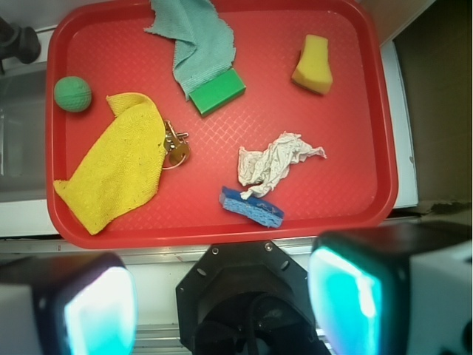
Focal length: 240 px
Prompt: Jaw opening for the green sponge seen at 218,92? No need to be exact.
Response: 35 mm

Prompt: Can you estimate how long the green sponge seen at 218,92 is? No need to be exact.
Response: 66 mm

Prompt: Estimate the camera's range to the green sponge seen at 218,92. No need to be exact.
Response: 299 mm

